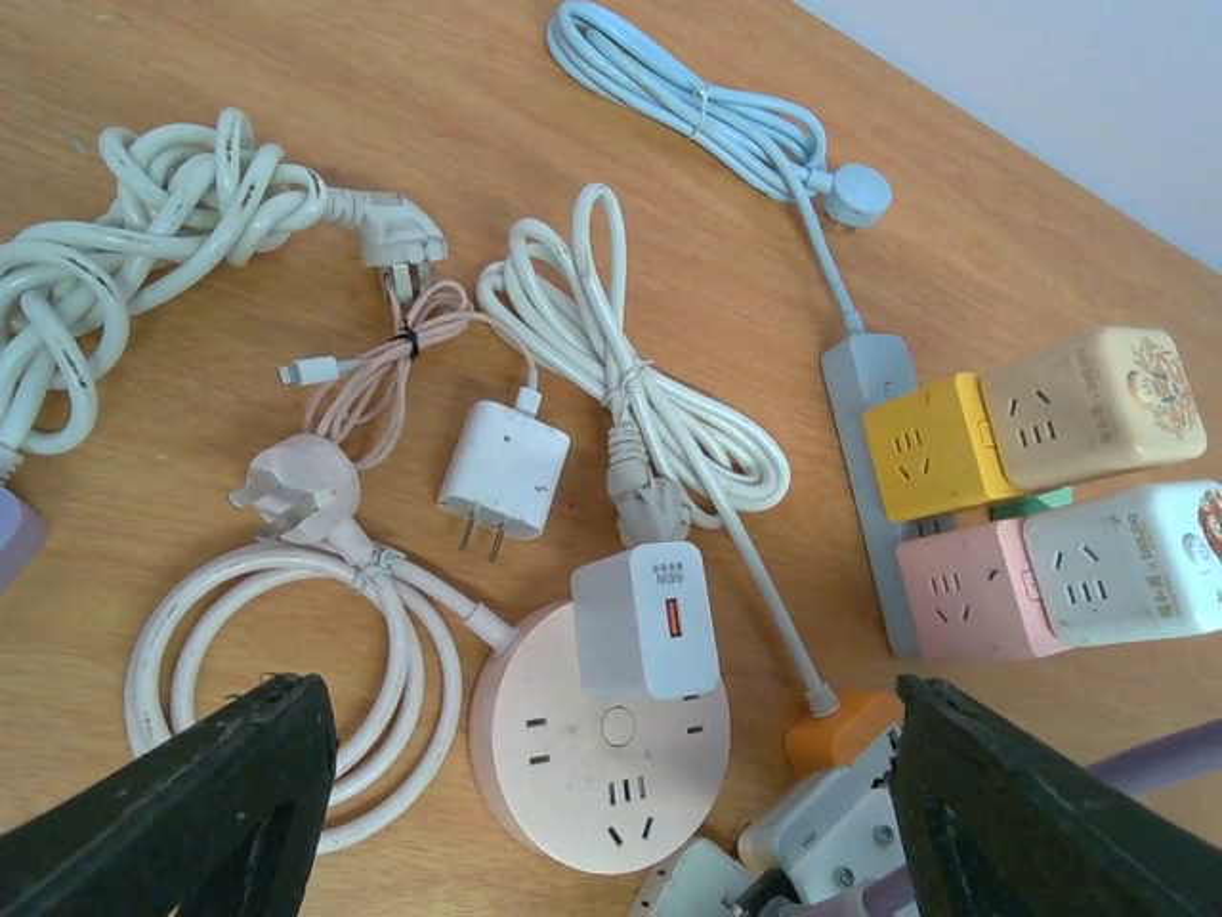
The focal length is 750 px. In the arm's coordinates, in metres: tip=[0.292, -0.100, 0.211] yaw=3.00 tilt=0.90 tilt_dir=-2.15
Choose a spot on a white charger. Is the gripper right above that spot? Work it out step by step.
White charger: pixel (646, 621)
Spot straight below the gripper: (344, 710)
Offset right in the picture ≈ 0.077 m
Offset up in the picture ≈ 0.029 m
Picture right, in the arm's axes = (cos(yaw), sin(yaw)) = (cos(3.00), sin(3.00)) = (-0.990, 0.141)
Picture up, in the arm's axes = (-sin(yaw), cos(yaw)) = (-0.141, -0.990)
Move = offset right · picture right + offset up · picture up = 0.077 · (-0.990, 0.141) + 0.029 · (-0.141, -0.990) = (-0.080, -0.018) m
New position = tip + move = (0.292, -0.100) + (-0.080, -0.018) = (0.212, -0.118) m
Length of the move = √((-0.080)² + (-0.018)²) = 0.082 m
Lined up (within 0.02 m)? 0.082 ≥ 0.02, so no
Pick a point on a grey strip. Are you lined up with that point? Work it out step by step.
Grey strip: pixel (865, 363)
Spot straight below the gripper: (344, 710)
Offset right in the picture ≈ 0.239 m
Offset up in the picture ≈ 0.178 m
Picture right, in the arm's axes = (cos(yaw), sin(yaw)) = (cos(3.00), sin(3.00)) = (-0.990, 0.141)
Picture up, in the arm's axes = (-sin(yaw), cos(yaw)) = (-0.141, -0.990)
Move = offset right · picture right + offset up · picture up = 0.239 · (-0.990, 0.141) + 0.178 · (-0.141, -0.990) = (-0.262, -0.143) m
New position = tip + move = (0.292, -0.100) + (-0.262, -0.143) = (0.030, -0.243) m
Length of the move = √((-0.262)² + (-0.143)²) = 0.298 m
Lined up (within 0.02 m)? 0.298 ≥ 0.02, so no
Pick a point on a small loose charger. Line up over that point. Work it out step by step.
Small loose charger: pixel (503, 465)
Spot straight below the gripper: (344, 710)
Offset right in the picture ≈ 0.044 m
Offset up in the picture ≈ 0.091 m
Picture right, in the arm's axes = (cos(yaw), sin(yaw)) = (cos(3.00), sin(3.00)) = (-0.990, 0.141)
Picture up, in the arm's axes = (-sin(yaw), cos(yaw)) = (-0.141, -0.990)
Move = offset right · picture right + offset up · picture up = 0.044 · (-0.990, 0.141) + 0.091 · (-0.141, -0.990) = (-0.056, -0.084) m
New position = tip + move = (0.292, -0.100) + (-0.056, -0.084) = (0.236, -0.184) m
Length of the move = √((-0.056)² + (-0.084)²) = 0.101 m
Lined up before the move (within 0.02 m)? 0.101 ≥ 0.02, so no
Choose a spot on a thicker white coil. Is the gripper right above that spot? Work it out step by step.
Thicker white coil: pixel (115, 251)
Spot straight below the gripper: (344, 710)
Offset right in the picture ≈ -0.095 m
Offset up in the picture ≈ 0.139 m
Picture right, in the arm's axes = (cos(yaw), sin(yaw)) = (cos(3.00), sin(3.00)) = (-0.990, 0.141)
Picture up, in the arm's axes = (-sin(yaw), cos(yaw)) = (-0.141, -0.990)
Move = offset right · picture right + offset up · picture up = -0.095 · (-0.990, 0.141) + 0.139 · (-0.141, -0.990) = (0.074, -0.151) m
New position = tip + move = (0.292, -0.100) + (0.074, -0.151) = (0.366, -0.251) m
Length of the move = √(0.074² + (-0.151)²) = 0.168 m
Lined up (within 0.02 m)? 0.168 ≥ 0.02, so no
